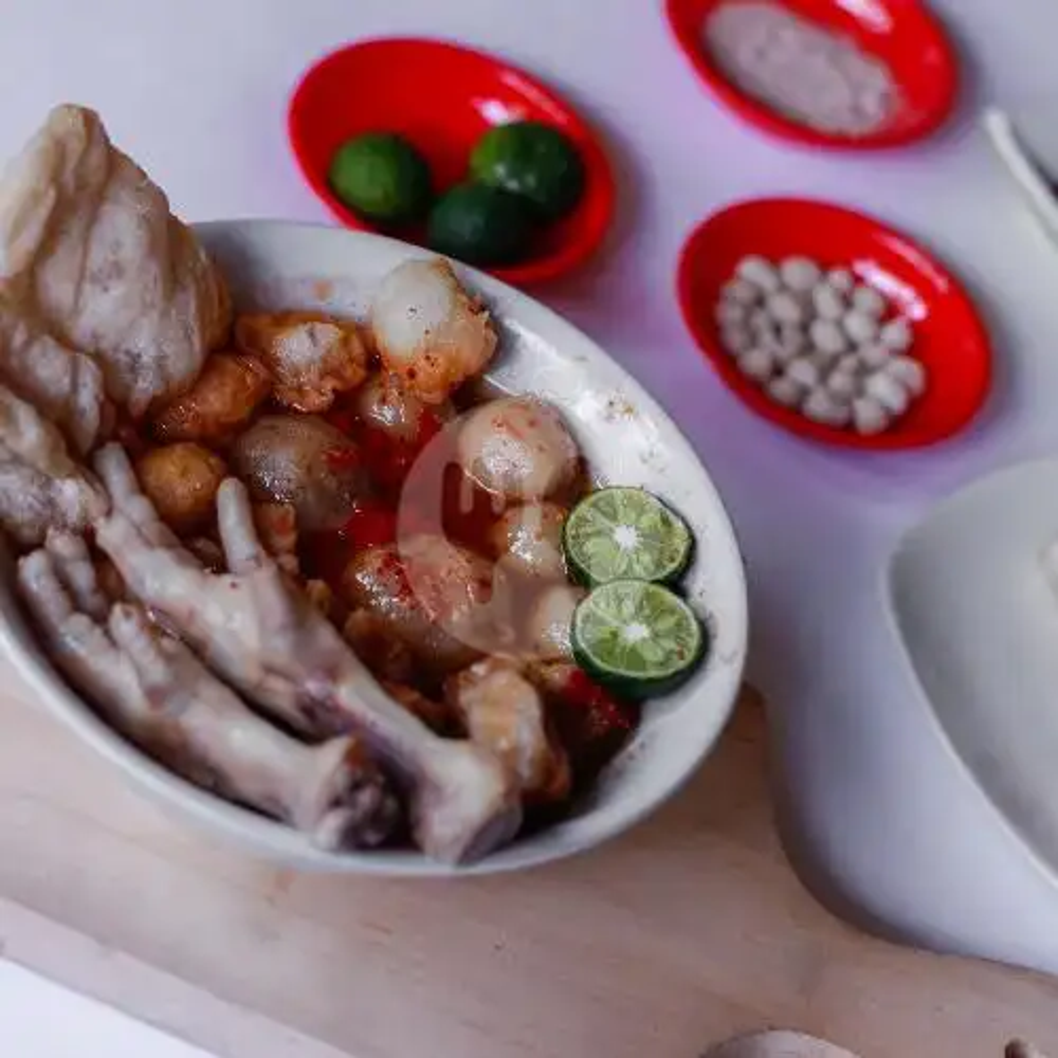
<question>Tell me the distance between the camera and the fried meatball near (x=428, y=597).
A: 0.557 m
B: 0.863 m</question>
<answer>A: 0.557 m</answer>
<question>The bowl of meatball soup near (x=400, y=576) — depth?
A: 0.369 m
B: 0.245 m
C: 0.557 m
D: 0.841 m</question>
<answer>C: 0.557 m</answer>
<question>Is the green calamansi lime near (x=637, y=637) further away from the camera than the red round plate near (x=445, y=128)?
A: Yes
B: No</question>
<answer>B: No</answer>
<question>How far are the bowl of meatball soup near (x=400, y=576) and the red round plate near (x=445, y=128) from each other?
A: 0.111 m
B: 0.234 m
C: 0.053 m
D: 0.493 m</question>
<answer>B: 0.234 m</answer>
